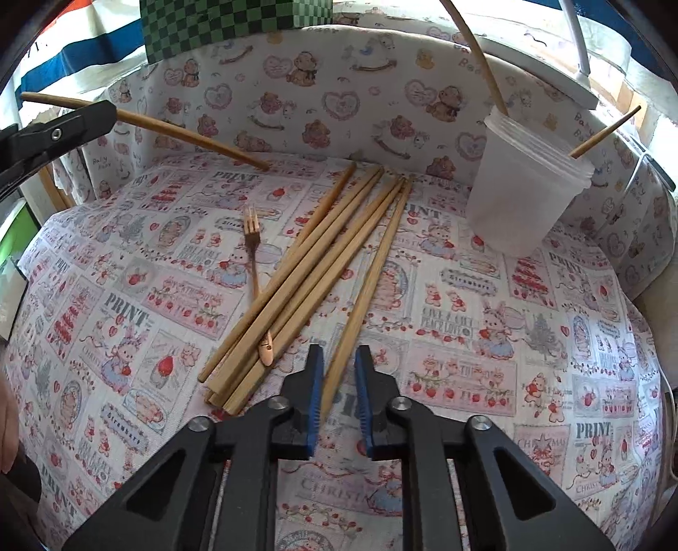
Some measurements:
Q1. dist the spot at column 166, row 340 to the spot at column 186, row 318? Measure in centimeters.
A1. 1.9 cm

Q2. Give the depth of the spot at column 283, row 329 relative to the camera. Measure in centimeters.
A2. 13.5 cm

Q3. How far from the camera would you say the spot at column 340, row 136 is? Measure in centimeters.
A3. 23.0 cm

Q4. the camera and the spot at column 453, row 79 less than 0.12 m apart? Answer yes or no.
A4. no

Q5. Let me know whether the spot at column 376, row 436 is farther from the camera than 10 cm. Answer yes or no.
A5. no

